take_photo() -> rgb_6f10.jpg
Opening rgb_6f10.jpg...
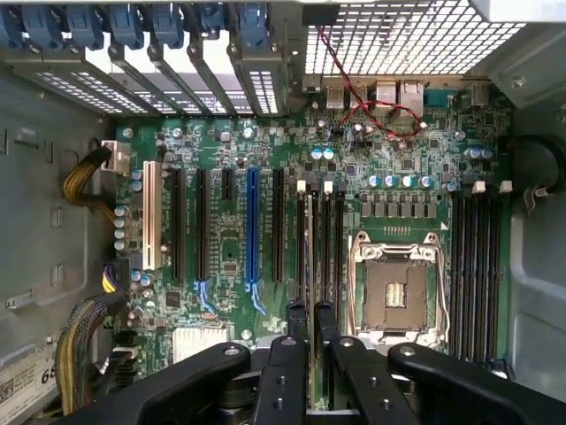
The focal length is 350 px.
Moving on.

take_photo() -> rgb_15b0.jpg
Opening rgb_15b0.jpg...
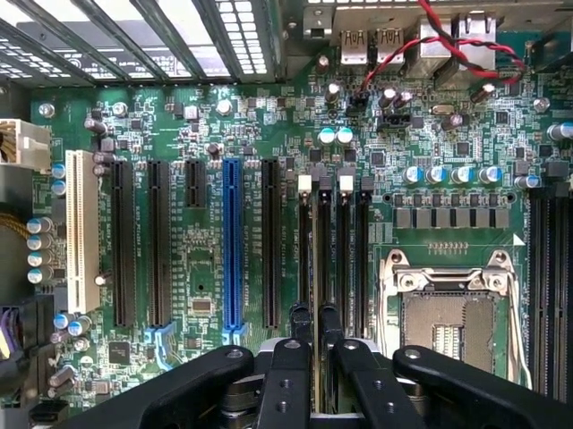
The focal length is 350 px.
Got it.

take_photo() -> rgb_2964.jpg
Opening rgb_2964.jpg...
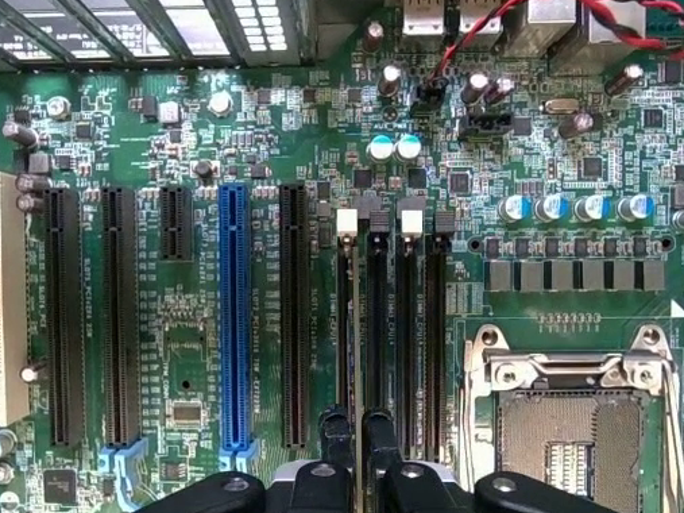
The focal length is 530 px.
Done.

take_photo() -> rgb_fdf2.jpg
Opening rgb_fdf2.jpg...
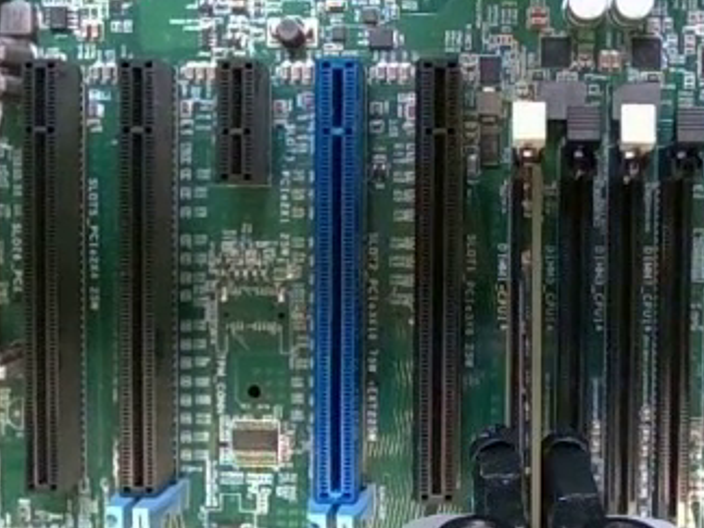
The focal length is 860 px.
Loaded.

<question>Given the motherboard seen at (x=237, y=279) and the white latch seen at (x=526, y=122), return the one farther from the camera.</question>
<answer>the motherboard</answer>
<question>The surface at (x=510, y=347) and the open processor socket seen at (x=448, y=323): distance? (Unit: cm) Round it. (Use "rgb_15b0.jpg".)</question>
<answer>4 cm</answer>
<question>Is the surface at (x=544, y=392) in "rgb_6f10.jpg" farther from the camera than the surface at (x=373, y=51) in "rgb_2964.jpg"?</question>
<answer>yes</answer>
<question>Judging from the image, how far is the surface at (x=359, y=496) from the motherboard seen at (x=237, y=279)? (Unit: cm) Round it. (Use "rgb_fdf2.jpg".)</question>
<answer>5 cm</answer>
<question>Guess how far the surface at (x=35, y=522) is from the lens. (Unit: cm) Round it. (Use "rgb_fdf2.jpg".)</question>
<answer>20 cm</answer>
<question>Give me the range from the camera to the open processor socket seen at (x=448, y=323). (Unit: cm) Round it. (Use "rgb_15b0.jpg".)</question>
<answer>19 cm</answer>
